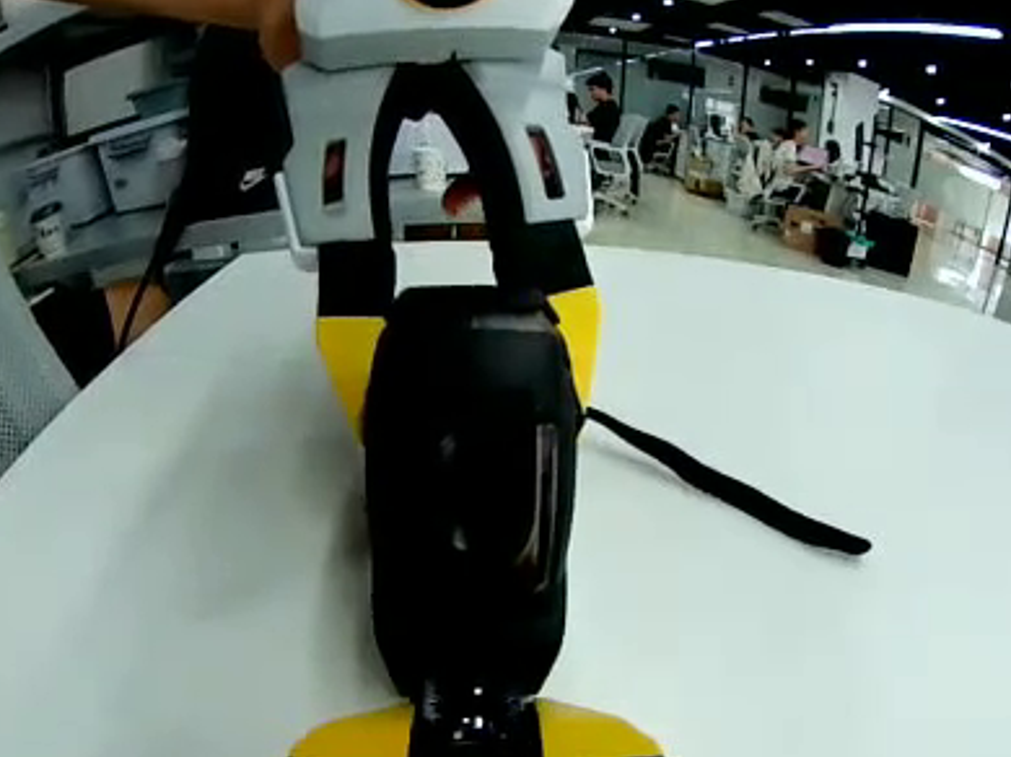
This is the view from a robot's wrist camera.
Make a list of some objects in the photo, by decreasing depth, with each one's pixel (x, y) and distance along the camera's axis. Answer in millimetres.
1. white office chair: [742, 182], 4209 mm
2. white office chair: [755, 174], 4102 mm
3. white office chair: [615, 164], 3798 mm
4. cardboard box: [799, 224], 3691 mm
5. gray storage bin: [141, 162], 998 mm
6. gray storage bin: [73, 177], 986 mm
7. white cup: [429, 162], 945 mm
8. white cup: [47, 224], 899 mm

